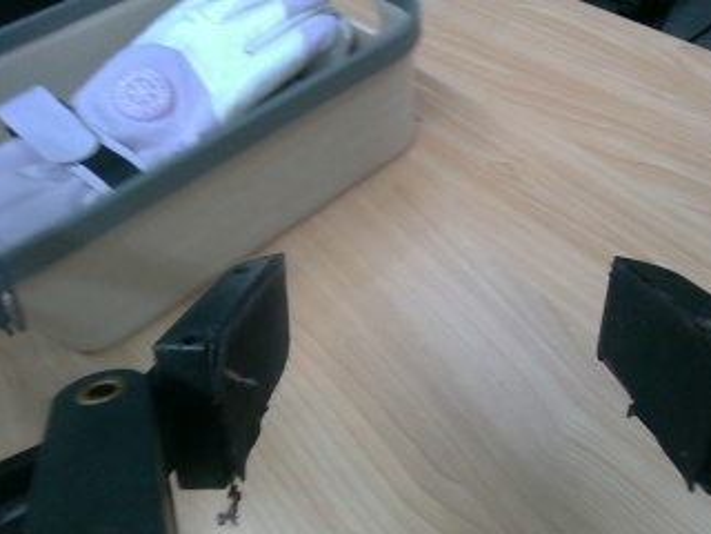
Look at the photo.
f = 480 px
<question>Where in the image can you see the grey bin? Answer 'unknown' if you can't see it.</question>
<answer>(263, 145)</answer>
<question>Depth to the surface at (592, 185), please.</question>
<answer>Relative to the camera, the surface at (592, 185) sits at a depth of 27.7 centimeters.</answer>
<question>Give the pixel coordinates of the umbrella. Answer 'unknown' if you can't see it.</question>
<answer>unknown</answer>
